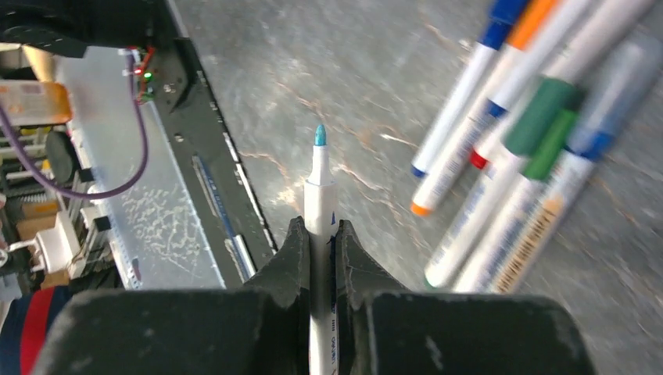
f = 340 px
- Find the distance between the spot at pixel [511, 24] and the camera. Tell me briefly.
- 5.4 in or so.
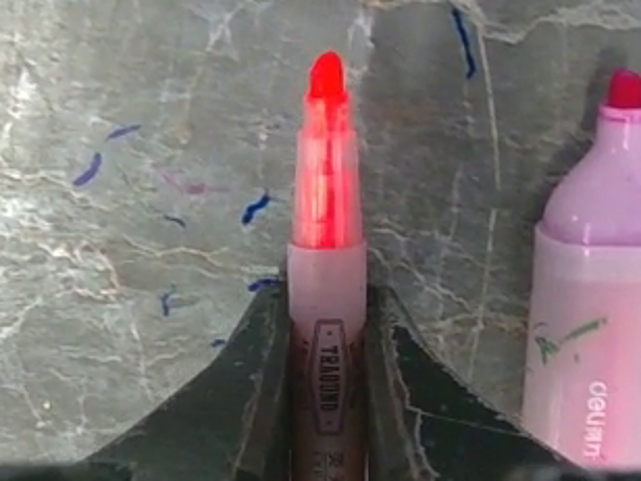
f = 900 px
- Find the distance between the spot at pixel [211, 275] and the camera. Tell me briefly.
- 6.0 in or so.
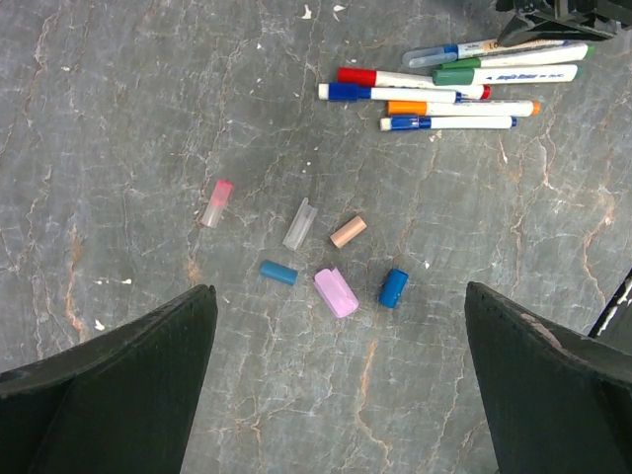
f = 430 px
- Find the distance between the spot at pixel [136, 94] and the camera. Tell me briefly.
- 13.9 in or so.
